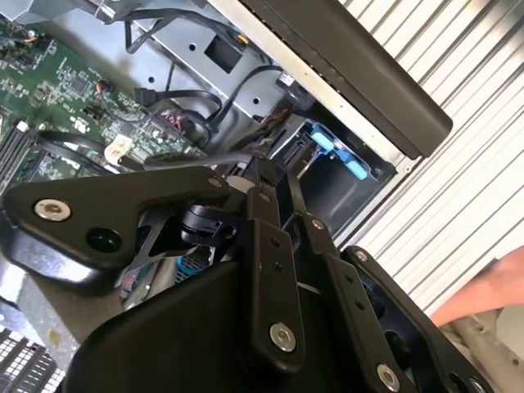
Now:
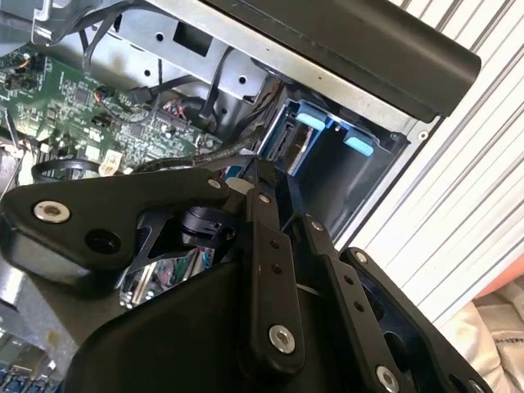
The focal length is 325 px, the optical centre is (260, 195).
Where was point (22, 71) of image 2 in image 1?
[21, 46]
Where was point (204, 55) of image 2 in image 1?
[228, 72]
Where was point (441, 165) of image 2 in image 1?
[391, 214]
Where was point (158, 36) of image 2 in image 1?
[191, 46]
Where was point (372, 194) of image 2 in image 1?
[361, 212]
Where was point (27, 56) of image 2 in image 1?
[32, 33]
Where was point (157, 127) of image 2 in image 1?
[149, 131]
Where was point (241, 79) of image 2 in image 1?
[254, 100]
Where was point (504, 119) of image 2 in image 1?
[441, 184]
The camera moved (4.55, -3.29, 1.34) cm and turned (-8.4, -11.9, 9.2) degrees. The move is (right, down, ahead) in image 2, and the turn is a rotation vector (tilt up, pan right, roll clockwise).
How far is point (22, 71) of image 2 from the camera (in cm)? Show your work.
In image 1: (21, 46)
Lens distortion: small
With the camera's turn undone = (21, 46) rotated by (8.4, 11.9, -9.2) degrees = (78, 42)
Disparity in x = 78 - 22 = 56 px
Pixels from centre = 78 - 260 = -182 px
Depth = (focal length * move right - pixels from centre * move ahead) / disparity = (325 * 4.55 - (-182) * 1.34) / 56 = (1478.75 - (-243.88)) / 56 = 1722.63 / 56 = 30.8 cm
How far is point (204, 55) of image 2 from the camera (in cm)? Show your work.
In image 1: (228, 72)
Lens distortion: small
With the camera's turn undone = (228, 72) rotated by (8.4, 11.9, -9.2) degrees = (271, 17)
Disparity in x = 271 - 204 = 67 px
Pixels from centre = 271 - 260 = 11 px
Depth = (focal length * move right - pixels from centre * move ahead) / disparity = (325 * 4.55 - 11 * 1.34) / 67 = (1478.75 - 14.74) / 67 = 1464.01 / 67 = 21.9 cm
